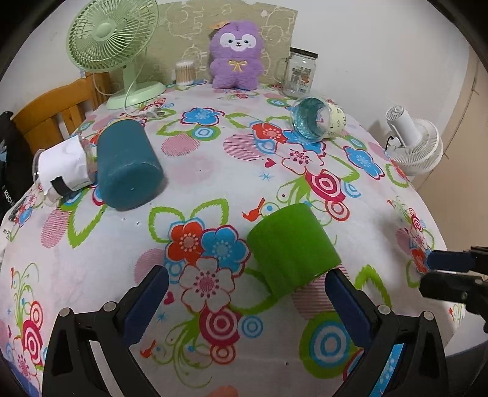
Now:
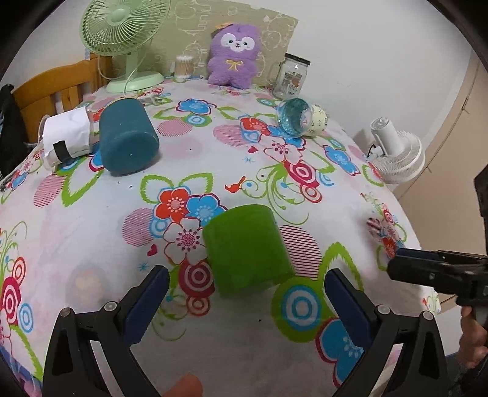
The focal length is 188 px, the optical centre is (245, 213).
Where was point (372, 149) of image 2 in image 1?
[390, 140]
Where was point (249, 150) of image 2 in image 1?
[266, 164]
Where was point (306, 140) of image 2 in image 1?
[325, 143]
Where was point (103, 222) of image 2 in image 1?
[113, 267]
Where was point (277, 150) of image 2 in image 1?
[296, 160]
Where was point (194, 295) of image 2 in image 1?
[218, 343]
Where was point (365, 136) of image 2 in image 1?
[380, 126]
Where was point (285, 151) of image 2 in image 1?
[305, 160]
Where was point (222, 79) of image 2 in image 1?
[227, 82]
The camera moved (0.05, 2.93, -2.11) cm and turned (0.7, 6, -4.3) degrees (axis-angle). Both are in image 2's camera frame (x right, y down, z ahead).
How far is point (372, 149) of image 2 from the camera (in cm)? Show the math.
Match in image 1: (390, 140)
Lens distortion: too large to triangulate
Estimated depth: about 59.4 cm
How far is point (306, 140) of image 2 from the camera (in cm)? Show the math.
Match in image 1: (325, 143)
Lens distortion: too large to triangulate
Estimated depth: about 31.1 cm
